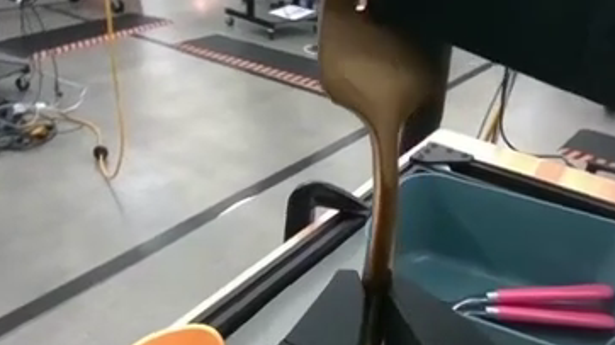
Q: how far apart the gold fork at (379, 75) and point (73, 323)
Options: 325cm | 166cm | 85cm
A: 166cm
Q: how far apart point (432, 106) and point (9, 65)
Options: 350cm | 939cm | 1540cm | 573cm
A: 350cm
Q: how far apart point (169, 245) and point (102, 220)
Options: 31cm | 58cm
A: 31cm
Q: how far apart point (230, 39) and point (605, 147)
Options: 472cm | 260cm | 1558cm | 858cm
A: 260cm
Q: Is point (9, 65) set back farther from the camera than point (432, 106)?
Options: Yes | No
A: Yes
Q: Depth estimate for the gold fork at (379, 75), please.
Options: 17cm | 9cm
A: 9cm
